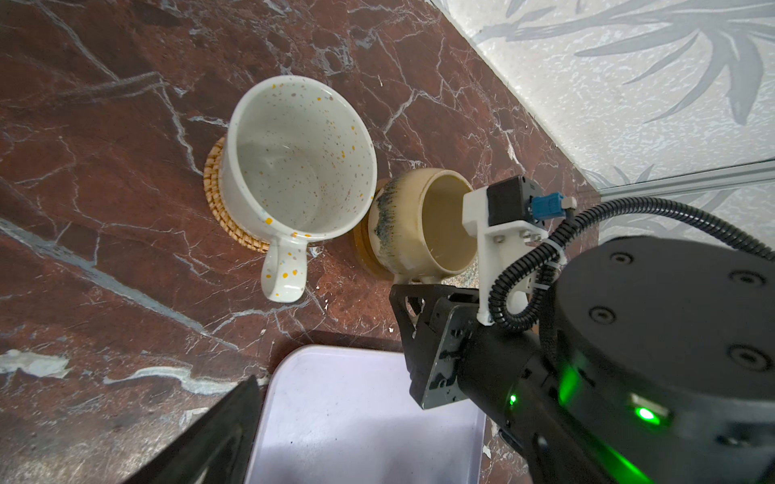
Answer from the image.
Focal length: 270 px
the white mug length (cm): 14
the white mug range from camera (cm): 24
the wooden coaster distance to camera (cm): 28
